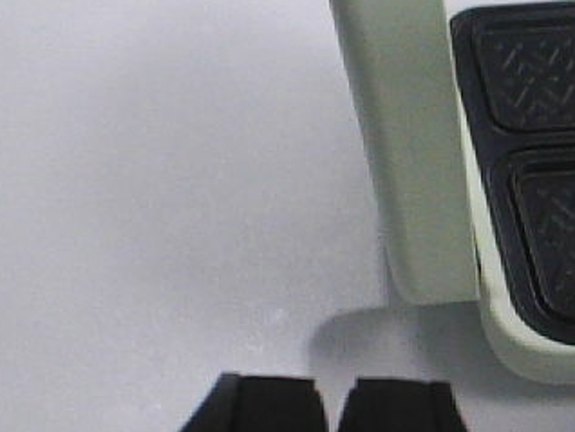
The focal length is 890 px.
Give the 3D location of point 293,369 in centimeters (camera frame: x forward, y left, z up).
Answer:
(43.5, -0.3, -7.6)

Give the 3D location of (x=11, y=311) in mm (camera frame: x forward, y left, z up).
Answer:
(473, 143, -50)

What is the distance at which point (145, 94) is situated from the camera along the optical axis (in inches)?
23.28

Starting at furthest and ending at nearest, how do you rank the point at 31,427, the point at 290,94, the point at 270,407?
the point at 290,94 → the point at 31,427 → the point at 270,407

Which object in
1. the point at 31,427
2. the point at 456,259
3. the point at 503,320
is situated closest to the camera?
the point at 456,259

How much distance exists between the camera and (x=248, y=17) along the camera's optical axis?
64.6 centimetres

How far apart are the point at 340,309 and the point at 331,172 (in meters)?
0.10

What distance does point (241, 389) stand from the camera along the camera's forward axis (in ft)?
0.37

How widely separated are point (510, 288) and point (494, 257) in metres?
0.02

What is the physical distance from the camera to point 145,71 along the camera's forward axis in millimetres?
608

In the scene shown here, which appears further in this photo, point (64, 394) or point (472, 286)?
point (64, 394)

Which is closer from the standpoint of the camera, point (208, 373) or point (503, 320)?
point (503, 320)

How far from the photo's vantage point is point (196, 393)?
0.43 m

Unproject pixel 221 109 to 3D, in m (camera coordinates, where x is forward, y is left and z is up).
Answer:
(0.576, 0.042, 0.068)

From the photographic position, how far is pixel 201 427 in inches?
3.99

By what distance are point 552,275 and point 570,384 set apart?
0.05m

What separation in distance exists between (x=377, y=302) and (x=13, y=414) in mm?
185

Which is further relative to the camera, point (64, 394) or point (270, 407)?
point (64, 394)

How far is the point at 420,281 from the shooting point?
1.054ft

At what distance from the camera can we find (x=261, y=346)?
44.5 centimetres

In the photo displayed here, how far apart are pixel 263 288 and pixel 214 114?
5.83 inches

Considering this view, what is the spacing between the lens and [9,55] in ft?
2.06

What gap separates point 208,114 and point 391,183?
11.91 inches
